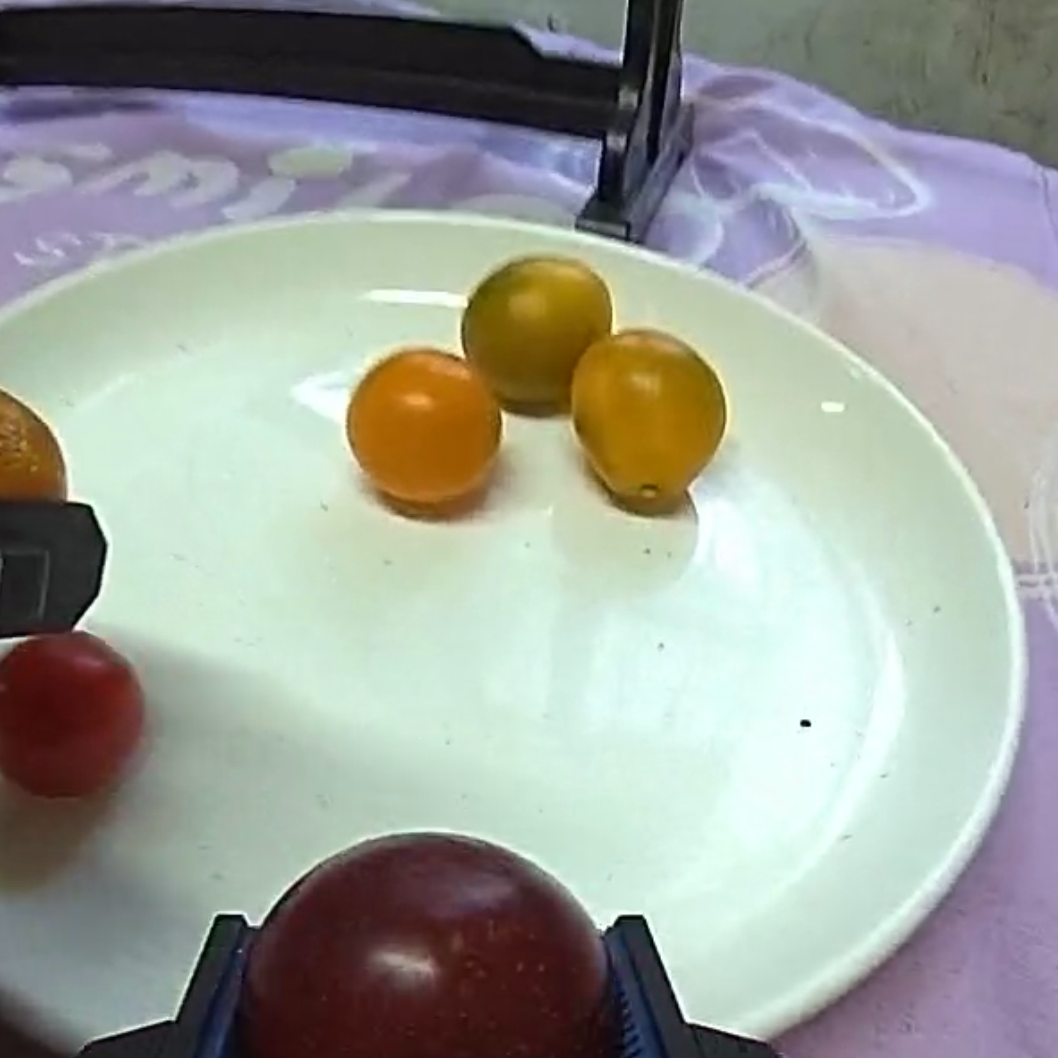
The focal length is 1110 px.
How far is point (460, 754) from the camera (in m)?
0.212
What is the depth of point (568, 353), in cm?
26.7
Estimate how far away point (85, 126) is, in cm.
42.8
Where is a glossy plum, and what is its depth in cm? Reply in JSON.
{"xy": [430, 1017], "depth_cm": 9.5}
